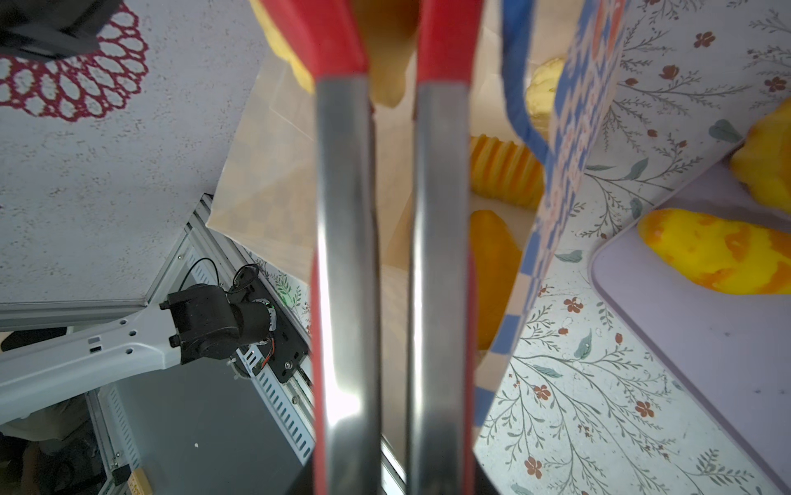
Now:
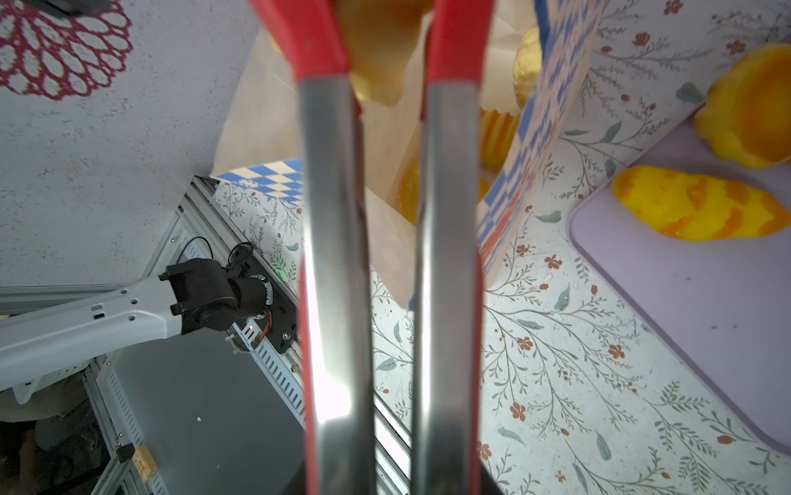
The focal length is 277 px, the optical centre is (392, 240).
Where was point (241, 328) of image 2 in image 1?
[243, 353]
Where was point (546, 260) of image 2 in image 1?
[566, 302]
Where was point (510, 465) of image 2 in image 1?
out of view
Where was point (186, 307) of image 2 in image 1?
[185, 338]
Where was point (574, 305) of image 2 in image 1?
[596, 354]
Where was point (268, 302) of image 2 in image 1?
[272, 328]
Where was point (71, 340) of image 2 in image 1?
[65, 375]
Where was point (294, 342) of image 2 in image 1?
[297, 371]
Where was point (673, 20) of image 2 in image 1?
[705, 54]
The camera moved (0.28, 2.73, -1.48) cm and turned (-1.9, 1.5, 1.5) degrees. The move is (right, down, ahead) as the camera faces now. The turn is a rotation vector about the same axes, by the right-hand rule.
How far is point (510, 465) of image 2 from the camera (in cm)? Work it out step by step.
In image 1: out of view, so can't triangulate
Estimated depth ≈ 32.2 cm
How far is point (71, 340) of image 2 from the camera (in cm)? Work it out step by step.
In image 1: (65, 375)
Lens distortion: small, but non-square pixels can throw off triangulation
Estimated depth ≈ 26.8 cm
